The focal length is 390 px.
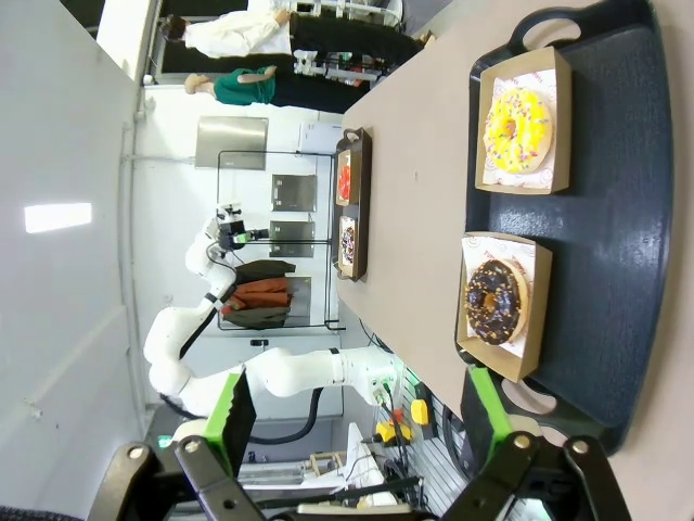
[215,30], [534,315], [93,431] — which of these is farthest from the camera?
[93,431]

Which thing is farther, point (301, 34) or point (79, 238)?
point (79, 238)

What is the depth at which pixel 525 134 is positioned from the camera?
1.138 ft

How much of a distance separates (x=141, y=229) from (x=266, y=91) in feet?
7.952

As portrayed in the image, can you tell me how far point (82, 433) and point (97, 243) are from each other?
5.689 ft

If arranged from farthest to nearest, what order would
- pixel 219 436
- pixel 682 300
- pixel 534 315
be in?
1. pixel 534 315
2. pixel 682 300
3. pixel 219 436

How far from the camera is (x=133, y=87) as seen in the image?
3809 millimetres

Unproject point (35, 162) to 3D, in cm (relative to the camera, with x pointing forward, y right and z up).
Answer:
(200.5, -213.6, 73.1)

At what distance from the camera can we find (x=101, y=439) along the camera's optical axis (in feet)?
9.249

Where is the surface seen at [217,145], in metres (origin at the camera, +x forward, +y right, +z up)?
(4.173, -1.490, 1.407)

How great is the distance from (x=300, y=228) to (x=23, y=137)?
315.0 centimetres

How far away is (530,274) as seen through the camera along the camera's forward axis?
36.4cm

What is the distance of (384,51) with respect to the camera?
2302 mm

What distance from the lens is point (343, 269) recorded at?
1069 mm

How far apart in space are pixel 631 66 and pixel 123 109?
4.605 metres

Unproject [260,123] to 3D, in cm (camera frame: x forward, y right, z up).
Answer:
(424.6, -100.5, 168.3)

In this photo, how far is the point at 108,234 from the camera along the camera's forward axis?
3.487 meters

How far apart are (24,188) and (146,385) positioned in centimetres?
309.7

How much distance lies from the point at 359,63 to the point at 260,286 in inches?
103.14

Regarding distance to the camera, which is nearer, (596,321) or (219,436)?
(219,436)

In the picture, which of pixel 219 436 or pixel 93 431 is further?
pixel 93 431

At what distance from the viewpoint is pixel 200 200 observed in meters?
4.207

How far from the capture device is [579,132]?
314 mm
